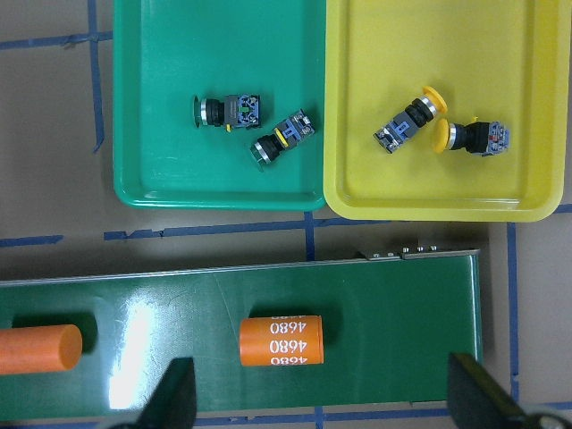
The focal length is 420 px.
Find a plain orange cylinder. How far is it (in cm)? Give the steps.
Position in the image: (38, 349)
Endpoints: (39, 326), (42, 371)
Size in the image = sqrt((42 - 39)**2 + (371 - 326)**2) = 45 px
Actual size ~ 4.5 cm
Distance = focal length * actual size / size in the image = 420 * 4.5 / 45 = 42.0 cm
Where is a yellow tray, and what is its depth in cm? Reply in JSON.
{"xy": [495, 55], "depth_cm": 47.6}
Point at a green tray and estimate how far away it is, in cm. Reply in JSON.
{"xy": [180, 49], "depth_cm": 48.9}
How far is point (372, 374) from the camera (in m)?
0.432
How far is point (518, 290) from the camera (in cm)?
49.1
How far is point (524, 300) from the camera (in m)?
0.492
